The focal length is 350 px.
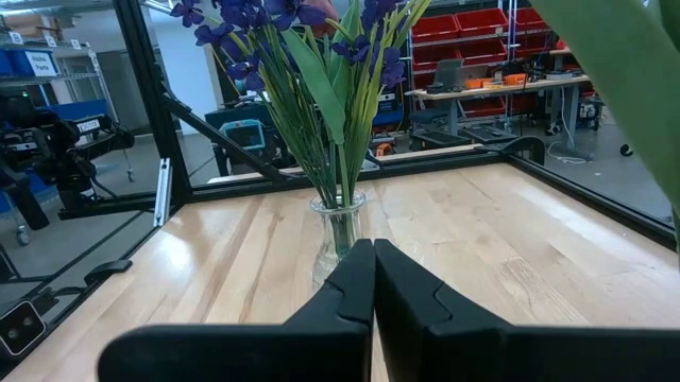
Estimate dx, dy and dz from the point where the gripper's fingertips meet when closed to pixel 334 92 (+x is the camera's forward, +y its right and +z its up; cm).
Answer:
(15.7, -1.7, 9.6)

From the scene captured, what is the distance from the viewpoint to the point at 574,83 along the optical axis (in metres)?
2.948

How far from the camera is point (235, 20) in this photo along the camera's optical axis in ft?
0.868

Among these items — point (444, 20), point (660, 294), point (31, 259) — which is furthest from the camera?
point (444, 20)

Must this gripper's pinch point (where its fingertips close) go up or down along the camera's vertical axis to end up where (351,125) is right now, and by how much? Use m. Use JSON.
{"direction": "up", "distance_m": 0.073}

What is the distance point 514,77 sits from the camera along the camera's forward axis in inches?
120.76

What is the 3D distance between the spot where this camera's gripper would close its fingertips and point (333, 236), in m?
0.203

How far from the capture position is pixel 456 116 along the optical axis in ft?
10.907

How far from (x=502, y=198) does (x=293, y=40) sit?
18.39 inches

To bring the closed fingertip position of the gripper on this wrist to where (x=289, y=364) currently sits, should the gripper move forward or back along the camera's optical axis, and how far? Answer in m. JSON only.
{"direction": "back", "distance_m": 0.074}

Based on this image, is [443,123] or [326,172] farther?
[443,123]

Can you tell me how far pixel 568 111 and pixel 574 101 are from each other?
12.5cm

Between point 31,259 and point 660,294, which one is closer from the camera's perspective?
point 660,294

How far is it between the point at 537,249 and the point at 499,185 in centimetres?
23.5

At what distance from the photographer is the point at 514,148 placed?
0.751 meters

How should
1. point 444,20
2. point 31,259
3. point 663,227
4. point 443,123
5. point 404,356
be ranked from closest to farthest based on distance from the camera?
1. point 404,356
2. point 663,227
3. point 31,259
4. point 443,123
5. point 444,20

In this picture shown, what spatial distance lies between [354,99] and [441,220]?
0.325 metres

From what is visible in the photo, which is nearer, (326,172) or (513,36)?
(326,172)

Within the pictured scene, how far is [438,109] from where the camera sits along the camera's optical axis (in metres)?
3.539

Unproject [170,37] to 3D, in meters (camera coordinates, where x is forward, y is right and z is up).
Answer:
(4.381, -2.207, 2.005)

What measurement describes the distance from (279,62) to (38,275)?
296.4 centimetres

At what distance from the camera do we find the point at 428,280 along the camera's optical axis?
76 millimetres

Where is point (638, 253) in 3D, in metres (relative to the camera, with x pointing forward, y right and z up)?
(0.394, 0.343, -0.069)

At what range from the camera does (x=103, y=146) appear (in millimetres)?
743

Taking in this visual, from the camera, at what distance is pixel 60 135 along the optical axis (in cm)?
66.3

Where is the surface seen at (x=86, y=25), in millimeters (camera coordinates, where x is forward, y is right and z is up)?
(3559, -2676, 1754)

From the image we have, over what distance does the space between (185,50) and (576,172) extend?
15.188 ft
